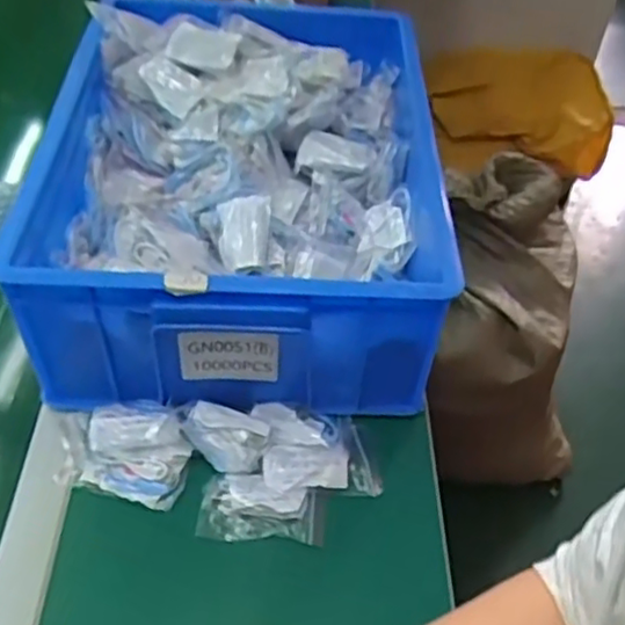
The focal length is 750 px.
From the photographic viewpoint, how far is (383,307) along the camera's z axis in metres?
0.55

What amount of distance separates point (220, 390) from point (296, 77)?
32.0 cm

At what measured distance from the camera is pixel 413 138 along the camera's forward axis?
29.22 inches

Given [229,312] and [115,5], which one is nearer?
[229,312]

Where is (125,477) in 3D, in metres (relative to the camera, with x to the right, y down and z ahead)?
(-0.149, 0.132, 0.602)

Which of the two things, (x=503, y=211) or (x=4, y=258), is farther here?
(x=503, y=211)

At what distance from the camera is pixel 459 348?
109.5 centimetres

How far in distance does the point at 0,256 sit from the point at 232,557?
0.28 metres

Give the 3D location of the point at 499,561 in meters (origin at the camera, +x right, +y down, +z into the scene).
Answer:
(0.372, 0.498, 1.460)

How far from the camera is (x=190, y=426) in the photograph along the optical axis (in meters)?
0.62

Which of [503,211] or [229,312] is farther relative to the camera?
[503,211]

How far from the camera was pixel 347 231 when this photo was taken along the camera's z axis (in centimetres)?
71.2

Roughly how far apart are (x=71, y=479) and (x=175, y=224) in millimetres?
244

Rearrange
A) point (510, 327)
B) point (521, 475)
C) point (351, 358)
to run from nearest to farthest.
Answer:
1. point (351, 358)
2. point (510, 327)
3. point (521, 475)

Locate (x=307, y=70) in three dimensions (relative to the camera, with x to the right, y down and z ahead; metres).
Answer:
(-0.004, -0.243, 0.757)

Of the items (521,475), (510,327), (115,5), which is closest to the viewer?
(115,5)

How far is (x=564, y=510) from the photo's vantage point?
5.008ft

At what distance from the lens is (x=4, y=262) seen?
0.54m

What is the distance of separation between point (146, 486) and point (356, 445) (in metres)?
0.17

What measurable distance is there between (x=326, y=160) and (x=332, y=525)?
0.34 metres

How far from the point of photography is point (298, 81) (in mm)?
747

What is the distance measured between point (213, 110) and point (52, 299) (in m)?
0.28

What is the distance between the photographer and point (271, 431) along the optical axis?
24.37 inches
